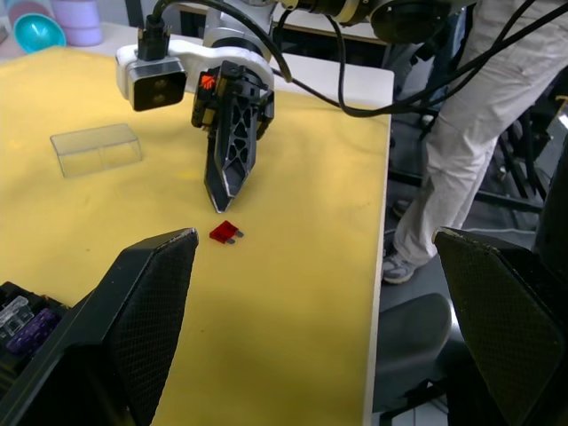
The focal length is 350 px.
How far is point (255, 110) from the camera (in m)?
0.27
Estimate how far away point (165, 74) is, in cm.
24.6
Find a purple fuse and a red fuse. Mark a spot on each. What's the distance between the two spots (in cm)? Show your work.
Purple fuse: at (30, 337), depth ≈ 14.9 cm
Red fuse: at (224, 234), depth ≈ 24.6 cm
Difference in the image plane ≈ 7.7 cm
Depth difference = 24.6 - 14.9 = 9.7 cm
Straight-line distance = √(difference in the image plane² + depth difference²) = √(7.7² + 9.7²) = 12.4 cm
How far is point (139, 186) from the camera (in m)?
0.28
